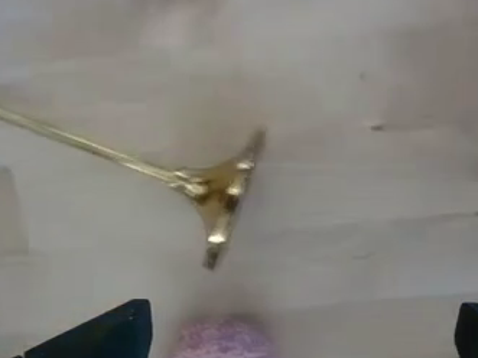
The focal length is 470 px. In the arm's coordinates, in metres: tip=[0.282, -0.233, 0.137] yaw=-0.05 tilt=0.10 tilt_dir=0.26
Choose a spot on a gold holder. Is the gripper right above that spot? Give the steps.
Gold holder: pixel (217, 207)
Spot straight below the gripper: (252, 191)
Error right in the picture ~ -0.018 m
Error up in the picture ~ 0.006 m (measured parallel to the ground, though from here the point appears below the landing spot)
Picture right, in the arm's axes = (cos(yaw), sin(yaw)) = (cos(-0.05), sin(-0.05)) = (0.999, -0.050)
Picture up, in the arm's axes = (-sin(yaw), cos(yaw)) = (0.050, 0.999)
Move = error right * picture right + error up * picture up = -0.018 * (0.999, -0.050) + 0.006 * (0.050, 0.999) = (-0.018, 0.007) m
Target = tip + move = (0.282, -0.233) + (-0.018, 0.007) = (0.264, -0.226) m
Distance to move = sqrt((-0.018)**2 + 0.007**2) = 0.019 m
Lined up (within 0.02 m)? 0.019 < 0.02, so yes
